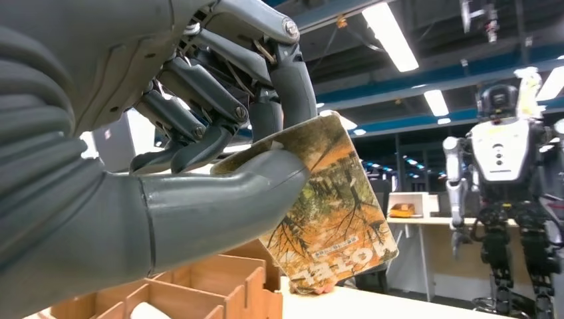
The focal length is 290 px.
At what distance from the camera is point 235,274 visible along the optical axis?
10.46 inches
